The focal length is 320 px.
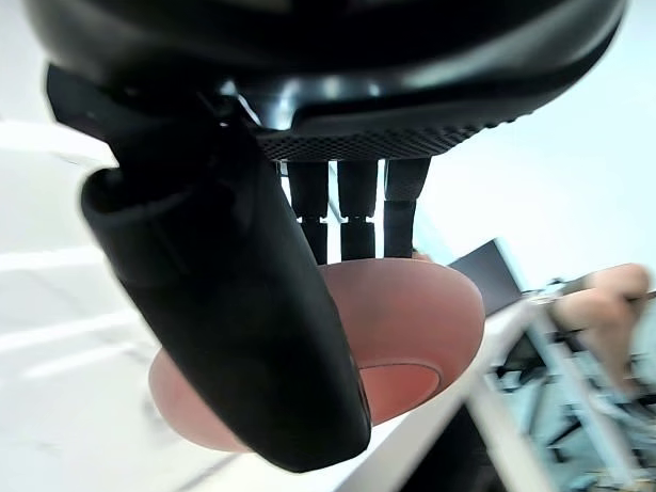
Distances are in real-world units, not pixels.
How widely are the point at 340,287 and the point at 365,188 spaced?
0.04 m

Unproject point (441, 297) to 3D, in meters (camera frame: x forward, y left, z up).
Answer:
(0.119, -0.042, -0.019)

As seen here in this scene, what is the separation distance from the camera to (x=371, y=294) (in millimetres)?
110

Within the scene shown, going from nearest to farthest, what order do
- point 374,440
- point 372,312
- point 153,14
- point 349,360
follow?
point 153,14 < point 349,360 < point 372,312 < point 374,440

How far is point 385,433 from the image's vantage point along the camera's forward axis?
305 millimetres

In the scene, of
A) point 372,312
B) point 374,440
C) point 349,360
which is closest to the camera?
point 349,360

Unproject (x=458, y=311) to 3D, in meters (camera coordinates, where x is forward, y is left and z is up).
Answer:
(0.121, -0.050, -0.025)

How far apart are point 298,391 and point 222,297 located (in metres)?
0.03

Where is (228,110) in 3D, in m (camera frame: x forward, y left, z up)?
(0.051, 0.016, 0.021)

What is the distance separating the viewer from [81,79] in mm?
45

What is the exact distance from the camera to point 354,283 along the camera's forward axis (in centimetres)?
10.9

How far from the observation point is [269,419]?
67 mm

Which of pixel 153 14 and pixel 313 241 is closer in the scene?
pixel 153 14

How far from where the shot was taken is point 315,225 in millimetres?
137

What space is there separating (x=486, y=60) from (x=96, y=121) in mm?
58

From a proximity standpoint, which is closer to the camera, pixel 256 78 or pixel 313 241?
pixel 256 78

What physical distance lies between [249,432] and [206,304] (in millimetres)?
36

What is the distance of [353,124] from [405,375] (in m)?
0.17

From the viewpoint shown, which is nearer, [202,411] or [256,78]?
[256,78]

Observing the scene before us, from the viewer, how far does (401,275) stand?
0.11m

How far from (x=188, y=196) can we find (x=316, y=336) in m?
0.04

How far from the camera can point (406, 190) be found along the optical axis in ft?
0.43

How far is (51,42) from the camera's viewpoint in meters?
0.04
